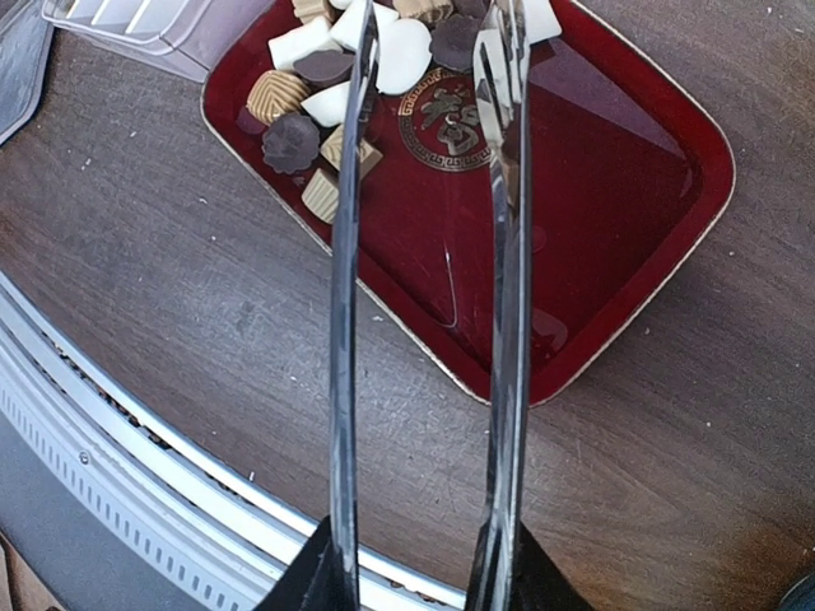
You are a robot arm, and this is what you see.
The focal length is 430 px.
In image terms, the vertical direction the dark chocolate @ (456, 32) must move to reach the red tray @ (632, 162) is down.
Best lateral move for the gripper to clear the dark chocolate @ (456, 32): left.
Which way the red tray @ (632, 162) moves to reach the dark chocolate @ (456, 32), left or right in the image: left.
